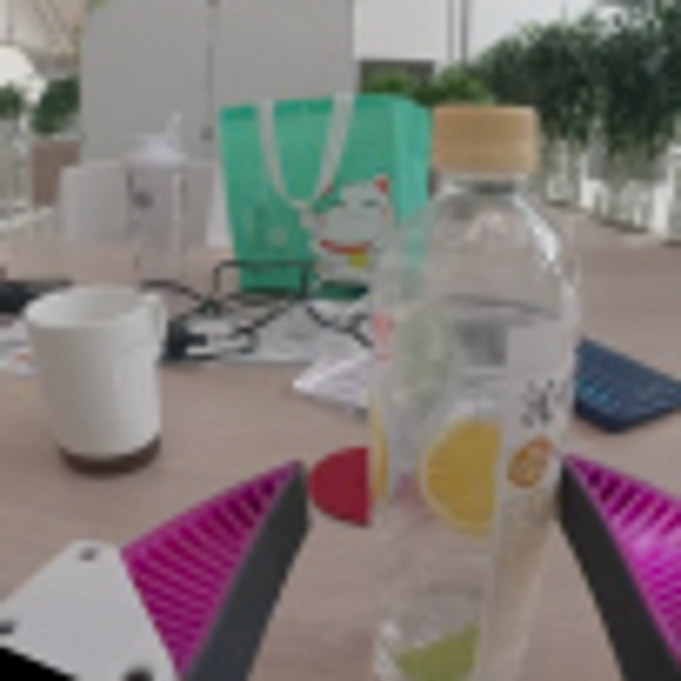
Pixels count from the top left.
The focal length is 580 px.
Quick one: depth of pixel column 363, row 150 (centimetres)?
67.4 centimetres

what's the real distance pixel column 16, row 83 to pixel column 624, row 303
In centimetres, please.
362.2 centimetres

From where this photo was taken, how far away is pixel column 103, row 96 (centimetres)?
284.2 centimetres

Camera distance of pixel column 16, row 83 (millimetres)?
2958 millimetres

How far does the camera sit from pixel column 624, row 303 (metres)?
0.708 metres

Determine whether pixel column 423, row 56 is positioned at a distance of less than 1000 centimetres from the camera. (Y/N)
Y

